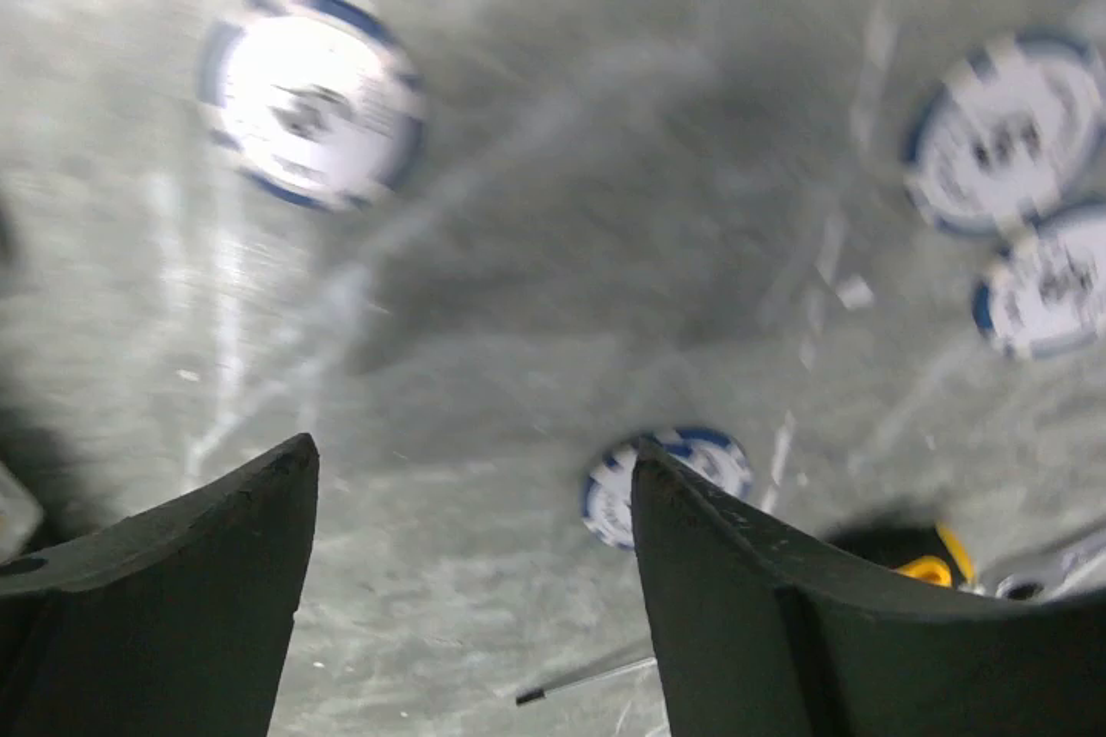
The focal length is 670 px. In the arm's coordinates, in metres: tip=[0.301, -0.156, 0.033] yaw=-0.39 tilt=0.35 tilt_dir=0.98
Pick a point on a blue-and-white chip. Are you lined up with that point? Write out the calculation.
Blue-and-white chip: pixel (311, 88)
Where the gripper would land: (472, 389)
Error right in the picture ≈ -0.030 m
Error up in the picture ≈ 0.073 m
Picture right, in the arm's axes = (cos(yaw), sin(yaw)) = (cos(-0.39), sin(-0.39)) = (0.925, -0.380)
Picture up, in the arm's axes = (-sin(yaw), cos(yaw)) = (0.380, 0.925)
Move = error right × picture right + error up × picture up = -0.030 × (0.925, -0.380) + 0.073 × (0.380, 0.925) = (0.000, 0.079) m
New position = tip + move = (0.301, -0.156) + (0.000, 0.079) = (0.301, -0.077) m
Length of the move = √(0.000² + 0.079²) = 0.079 m
Lined up (within 0.02 m)? 0.079 ≥ 0.02, so no
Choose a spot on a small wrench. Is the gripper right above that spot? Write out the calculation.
Small wrench: pixel (1031, 576)
Where the gripper would land: (472, 389)
Error right in the picture ≈ 0.181 m
Error up in the picture ≈ -0.075 m
Picture right, in the arm's axes = (cos(yaw), sin(yaw)) = (cos(-0.39), sin(-0.39)) = (0.925, -0.380)
Picture up, in the arm's axes = (-sin(yaw), cos(yaw)) = (0.380, 0.925)
Move = error right × picture right + error up × picture up = 0.181 × (0.925, -0.380) + (-0.075) × (0.380, 0.925) = (0.139, -0.138) m
New position = tip + move = (0.301, -0.156) + (0.139, -0.138) = (0.440, -0.294) m
Length of the move = √(0.139² + (-0.138)²) = 0.196 m
Lined up (within 0.02 m)? 0.196 ≥ 0.02, so no
